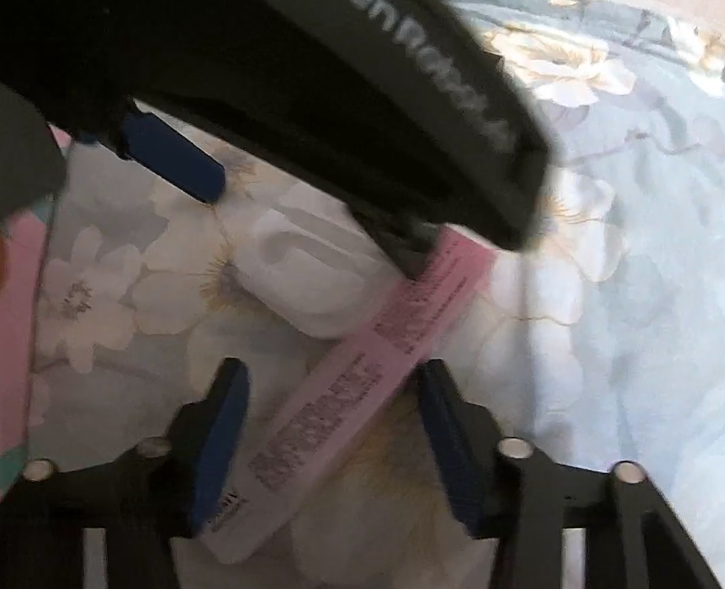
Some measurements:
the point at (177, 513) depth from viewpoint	6.2 centimeters
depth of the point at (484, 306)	12.3 centimeters
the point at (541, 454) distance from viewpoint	7.6 centimeters
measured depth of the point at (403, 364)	11.9 centimeters
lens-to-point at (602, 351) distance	11.0 centimeters
